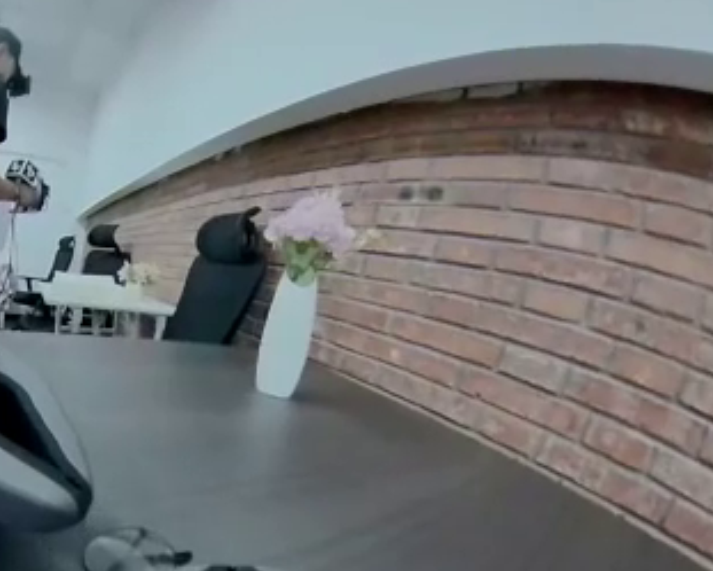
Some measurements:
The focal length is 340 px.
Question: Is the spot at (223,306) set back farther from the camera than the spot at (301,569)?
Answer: yes

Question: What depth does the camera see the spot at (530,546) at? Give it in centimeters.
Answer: around 28.5 cm

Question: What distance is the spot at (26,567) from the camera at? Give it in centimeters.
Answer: around 8.0 cm

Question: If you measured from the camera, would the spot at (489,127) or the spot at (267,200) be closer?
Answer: the spot at (489,127)

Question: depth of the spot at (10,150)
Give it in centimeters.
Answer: around 300.6 cm

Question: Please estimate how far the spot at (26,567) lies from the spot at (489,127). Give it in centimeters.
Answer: around 95.9 cm

